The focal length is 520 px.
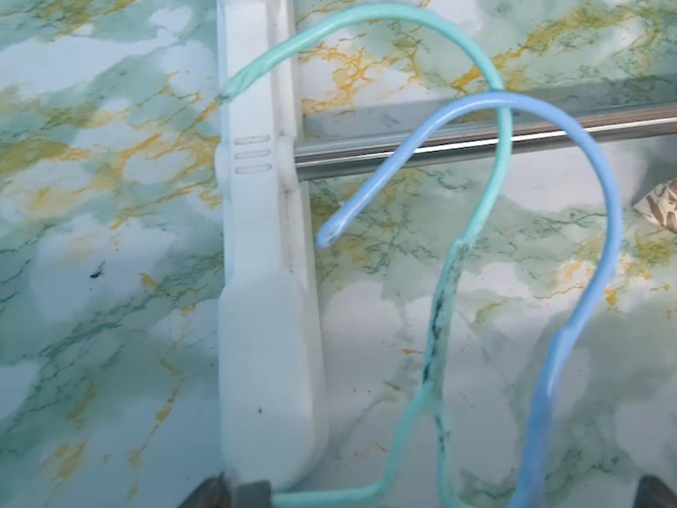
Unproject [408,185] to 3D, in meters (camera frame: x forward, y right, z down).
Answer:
(0.260, 0.037, -0.033)

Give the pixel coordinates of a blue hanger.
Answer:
(615,207)

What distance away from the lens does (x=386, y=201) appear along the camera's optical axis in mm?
259

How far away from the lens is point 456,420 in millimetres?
235

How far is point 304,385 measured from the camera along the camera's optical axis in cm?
20.0

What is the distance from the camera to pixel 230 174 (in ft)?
0.716

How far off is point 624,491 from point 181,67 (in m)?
0.285

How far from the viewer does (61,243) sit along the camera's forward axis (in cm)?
25.9

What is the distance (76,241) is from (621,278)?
0.850 feet

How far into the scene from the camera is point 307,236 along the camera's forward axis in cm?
23.1

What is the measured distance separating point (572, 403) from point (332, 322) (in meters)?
0.117

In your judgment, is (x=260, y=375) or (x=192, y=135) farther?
(x=192, y=135)

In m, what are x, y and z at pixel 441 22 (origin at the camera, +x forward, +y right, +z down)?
(0.274, 0.058, -0.120)

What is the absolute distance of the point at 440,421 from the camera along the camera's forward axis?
0.236 metres

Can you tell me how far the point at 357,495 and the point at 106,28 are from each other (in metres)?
0.246

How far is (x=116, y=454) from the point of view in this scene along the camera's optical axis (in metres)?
0.237

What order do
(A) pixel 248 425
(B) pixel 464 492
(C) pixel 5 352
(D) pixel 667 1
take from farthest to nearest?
1. (D) pixel 667 1
2. (C) pixel 5 352
3. (B) pixel 464 492
4. (A) pixel 248 425
